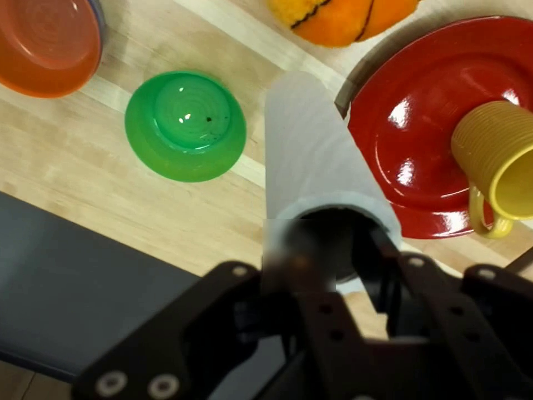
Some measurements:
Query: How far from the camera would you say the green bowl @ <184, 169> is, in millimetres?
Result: Approx. 438 millimetres
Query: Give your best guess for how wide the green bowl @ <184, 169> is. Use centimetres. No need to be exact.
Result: Approx. 12 centimetres
